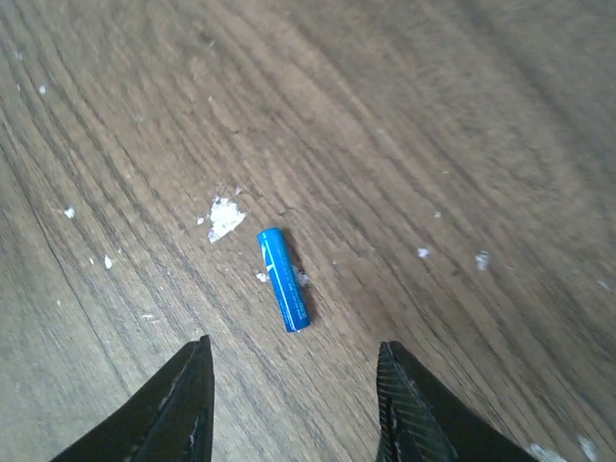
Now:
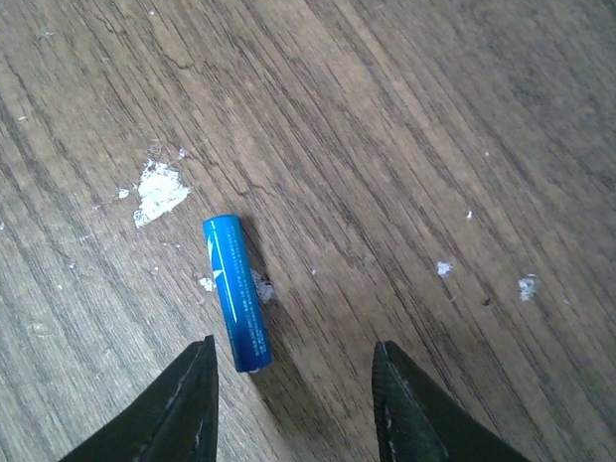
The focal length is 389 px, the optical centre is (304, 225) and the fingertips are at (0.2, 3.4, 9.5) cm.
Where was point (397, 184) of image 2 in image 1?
[386, 198]
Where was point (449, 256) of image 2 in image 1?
[426, 244]
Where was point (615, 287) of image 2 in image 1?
[543, 255]
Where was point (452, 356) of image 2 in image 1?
[435, 312]
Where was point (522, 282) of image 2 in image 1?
[478, 257]
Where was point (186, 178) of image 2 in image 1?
[242, 207]
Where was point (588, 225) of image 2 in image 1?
[520, 214]
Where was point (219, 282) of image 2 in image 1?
[271, 275]
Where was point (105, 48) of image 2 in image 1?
[181, 124]
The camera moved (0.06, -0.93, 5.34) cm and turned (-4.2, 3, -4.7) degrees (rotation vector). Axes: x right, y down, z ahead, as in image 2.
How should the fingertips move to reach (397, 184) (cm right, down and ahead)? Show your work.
Same point in image 1: (386, 198)
Lens distortion: small
With the camera's turn undone = (386, 198) rotated by (4.2, -3, 4.7) degrees = (369, 176)
Shift in x = 369 - 397 = -28 px
Pixels from centre = 369 - 304 = 65 px
Depth = (focal length * move right - pixels from centre * move ahead) / shift = (389 * 0.06 - 65 * 5.34) / (-28) = (23.34 - 347.1) / (-28) = -323.76 / (-28) = 11.6 cm
Right of the camera = (x - centre x) * depth / focal length = (397 - 304) * 11.6 / 389 = 2.8 cm
Down from the camera = (y - centre y) * depth / focal length = (184 - 225) * 11.6 / 389 = -1.2 cm
Offset = (right, down, depth) - fingertips = (2.8, -1.2, 11.6) - (0.2, 3.4, 9.5) = (2.6, -4.6, 2.1) cm
Would closing now pinch that exact spot? no
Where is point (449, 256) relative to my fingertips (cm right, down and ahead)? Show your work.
Same point in image 1: (426, 244)
Lens distortion: small
With the camera's turn undone = (426, 244) rotated by (4.2, -3, 4.7) degrees = (403, 224)
Shift in x = 403 - 449 = -46 px
Pixels from centre = 403 - 304 = 99 px
Depth = (focal length * move right - pixels from centre * move ahead) / shift = (389 * 0.06 - 99 * 5.34) / (-46) = (23.34 - 528.66) / (-46) = -505.32 / (-46) = 11.0 cm
Right of the camera = (x - centre x) * depth / focal length = (449 - 304) * 11.0 / 389 = 4.1 cm
Down from the camera = (y - centre y) * depth / focal length = (256 - 225) * 11.0 / 389 = 0.9 cm
Offset = (right, down, depth) - fingertips = (4.1, 0.9, 11.0) - (0.2, 3.4, 9.5) = (3.9, -2.5, 1.5) cm
Would closing now pinch that exact spot? no
